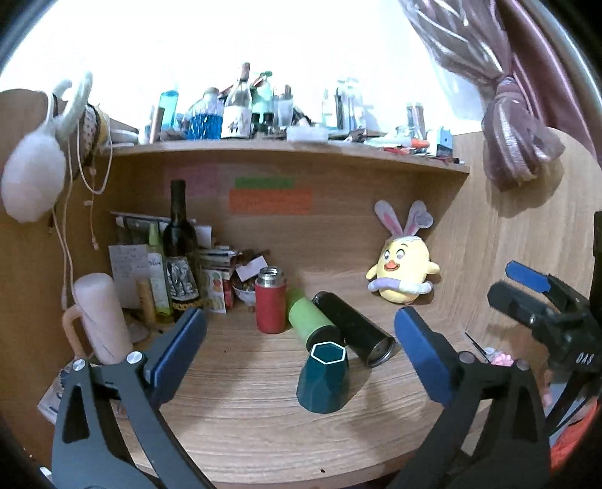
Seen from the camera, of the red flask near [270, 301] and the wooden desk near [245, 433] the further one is the red flask.
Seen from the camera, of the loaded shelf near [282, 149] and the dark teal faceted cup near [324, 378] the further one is the loaded shelf.
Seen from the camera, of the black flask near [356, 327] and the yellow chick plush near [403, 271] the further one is the yellow chick plush.
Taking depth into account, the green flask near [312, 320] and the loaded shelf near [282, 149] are 29.3 centimeters apart.
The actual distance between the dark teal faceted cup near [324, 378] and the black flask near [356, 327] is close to 15.1 centimeters.
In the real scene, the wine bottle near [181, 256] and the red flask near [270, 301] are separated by 18.5 centimeters, point to point.
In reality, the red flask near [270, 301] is 5.9 centimeters wide.
